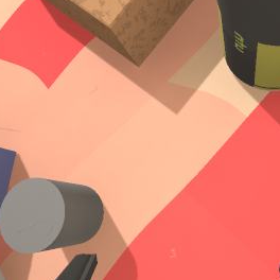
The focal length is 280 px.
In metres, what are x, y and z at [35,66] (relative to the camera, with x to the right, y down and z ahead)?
(-0.063, -0.045, 0.194)

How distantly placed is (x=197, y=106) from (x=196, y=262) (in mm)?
80

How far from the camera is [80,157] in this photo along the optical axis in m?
0.167

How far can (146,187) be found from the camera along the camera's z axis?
0.148m

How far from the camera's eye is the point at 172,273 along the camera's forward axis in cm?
13.3

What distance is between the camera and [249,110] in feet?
0.455

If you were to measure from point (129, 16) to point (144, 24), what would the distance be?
0.042ft

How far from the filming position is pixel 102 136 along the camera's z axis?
165mm

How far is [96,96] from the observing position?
17.3 centimetres

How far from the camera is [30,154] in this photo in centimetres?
17.9

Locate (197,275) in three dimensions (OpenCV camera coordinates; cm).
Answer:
(2.8, 6.5, 12.8)

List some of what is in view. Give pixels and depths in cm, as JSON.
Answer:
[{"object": "cylinder", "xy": [49, 215], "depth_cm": 12.5}]

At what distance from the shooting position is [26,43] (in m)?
0.201
